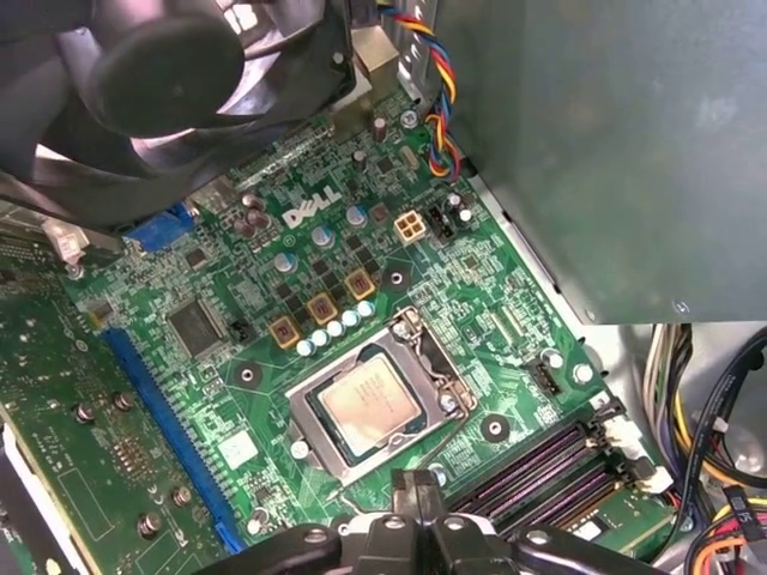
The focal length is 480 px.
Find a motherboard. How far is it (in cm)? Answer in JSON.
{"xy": [348, 326], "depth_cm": 20.0}
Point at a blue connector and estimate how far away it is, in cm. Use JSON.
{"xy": [156, 234], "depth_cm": 19.3}
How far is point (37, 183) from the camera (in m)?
0.119
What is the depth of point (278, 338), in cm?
19.7
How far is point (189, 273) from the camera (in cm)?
20.5
